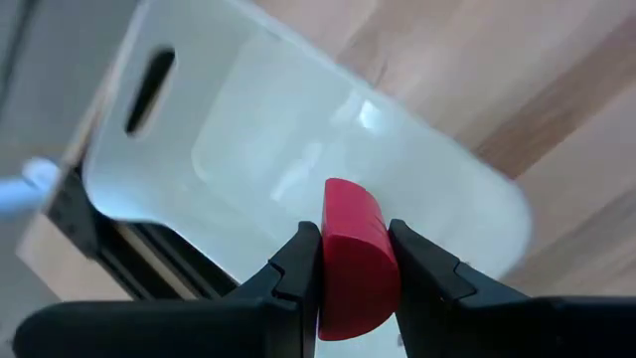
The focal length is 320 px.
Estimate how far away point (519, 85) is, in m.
0.18
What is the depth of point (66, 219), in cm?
27.3
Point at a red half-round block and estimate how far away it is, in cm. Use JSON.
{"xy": [361, 286], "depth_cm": 8.1}
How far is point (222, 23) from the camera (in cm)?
18.4
